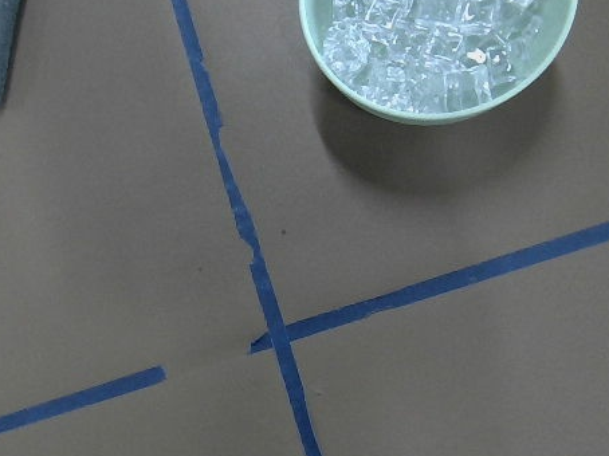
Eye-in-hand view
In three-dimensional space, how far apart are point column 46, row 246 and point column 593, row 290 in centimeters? about 32.0 cm
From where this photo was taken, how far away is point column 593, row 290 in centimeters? about 34.2 cm
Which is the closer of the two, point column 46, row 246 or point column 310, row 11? point column 310, row 11
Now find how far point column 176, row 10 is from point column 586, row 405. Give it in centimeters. about 33.3 cm
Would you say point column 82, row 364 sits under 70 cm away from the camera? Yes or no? yes
